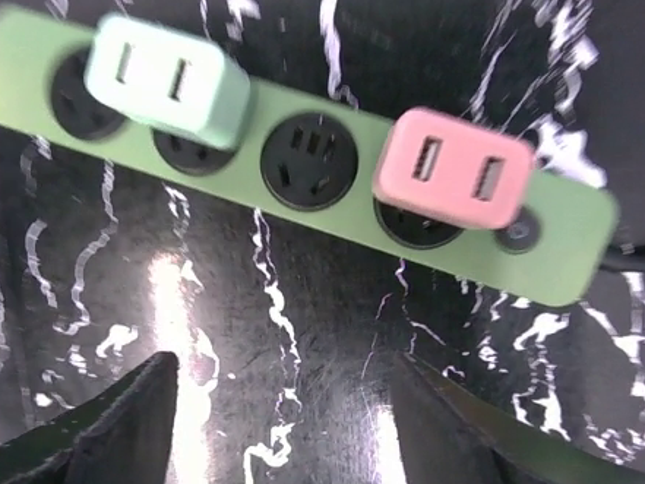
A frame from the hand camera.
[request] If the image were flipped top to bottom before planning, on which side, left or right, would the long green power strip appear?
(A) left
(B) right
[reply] A
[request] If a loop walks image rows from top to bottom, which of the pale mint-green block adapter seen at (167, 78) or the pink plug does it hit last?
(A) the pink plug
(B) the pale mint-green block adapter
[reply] A
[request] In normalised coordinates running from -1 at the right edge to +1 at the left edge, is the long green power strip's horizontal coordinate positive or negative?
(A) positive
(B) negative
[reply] A
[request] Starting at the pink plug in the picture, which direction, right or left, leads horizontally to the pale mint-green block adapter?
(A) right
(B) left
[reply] B
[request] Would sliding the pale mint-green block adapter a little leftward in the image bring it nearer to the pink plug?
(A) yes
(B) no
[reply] B
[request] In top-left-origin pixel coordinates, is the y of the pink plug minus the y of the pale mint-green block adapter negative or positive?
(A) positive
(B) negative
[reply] A
